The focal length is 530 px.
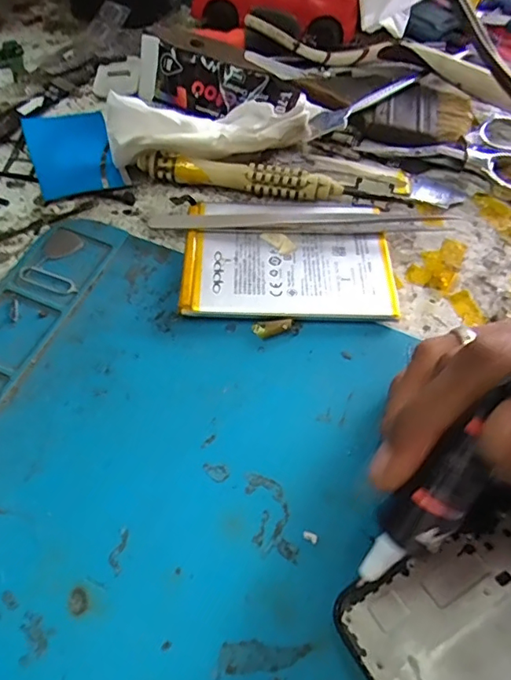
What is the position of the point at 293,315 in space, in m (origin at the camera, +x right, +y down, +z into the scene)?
(0.015, -0.010, 0.206)

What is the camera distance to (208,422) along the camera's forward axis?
184 millimetres

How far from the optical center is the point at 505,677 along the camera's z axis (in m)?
0.14

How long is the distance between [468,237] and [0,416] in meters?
0.21

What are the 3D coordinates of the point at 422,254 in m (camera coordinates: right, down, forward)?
(0.074, -0.038, 0.232)

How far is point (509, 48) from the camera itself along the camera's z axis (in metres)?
0.33

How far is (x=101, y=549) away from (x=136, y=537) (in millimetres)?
11

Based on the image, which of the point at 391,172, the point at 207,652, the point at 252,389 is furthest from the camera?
the point at 391,172

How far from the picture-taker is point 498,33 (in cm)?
31.8

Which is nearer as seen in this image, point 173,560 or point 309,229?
point 173,560

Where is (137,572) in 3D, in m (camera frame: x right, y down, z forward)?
(-0.036, 0.070, 0.159)

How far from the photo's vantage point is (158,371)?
19.4cm

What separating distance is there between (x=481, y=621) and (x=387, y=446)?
0.06 meters

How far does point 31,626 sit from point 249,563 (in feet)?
0.21

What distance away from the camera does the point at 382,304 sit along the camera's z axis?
0.21m

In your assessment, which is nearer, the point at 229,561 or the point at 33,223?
the point at 229,561

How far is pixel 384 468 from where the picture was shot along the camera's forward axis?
13.6 cm

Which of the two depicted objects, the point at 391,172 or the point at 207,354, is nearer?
the point at 207,354

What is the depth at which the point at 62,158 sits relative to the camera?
25.1 centimetres

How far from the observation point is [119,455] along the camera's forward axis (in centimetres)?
17.7

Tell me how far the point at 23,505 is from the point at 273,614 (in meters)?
0.08

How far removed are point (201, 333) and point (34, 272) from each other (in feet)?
0.25

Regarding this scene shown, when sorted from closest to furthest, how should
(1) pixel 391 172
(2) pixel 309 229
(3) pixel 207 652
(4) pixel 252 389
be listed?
(3) pixel 207 652 → (4) pixel 252 389 → (2) pixel 309 229 → (1) pixel 391 172
